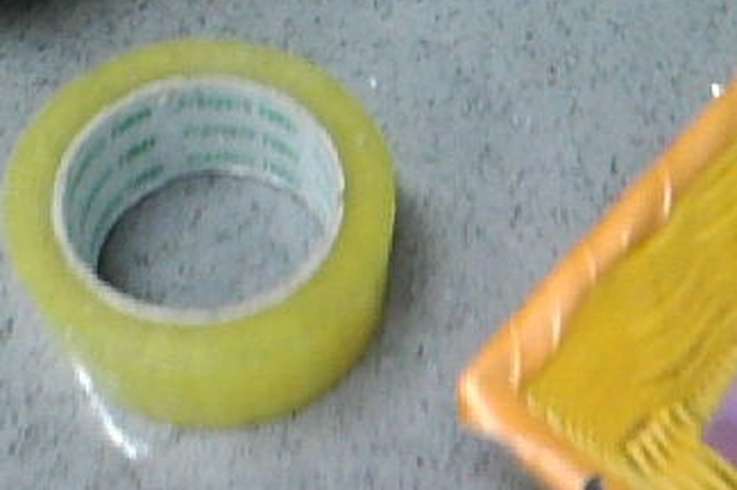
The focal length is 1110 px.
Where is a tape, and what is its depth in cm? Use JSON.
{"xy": [173, 112], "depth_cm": 34.1}
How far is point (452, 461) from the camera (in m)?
0.329
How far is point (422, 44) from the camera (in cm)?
39.7
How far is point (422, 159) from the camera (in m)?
0.376
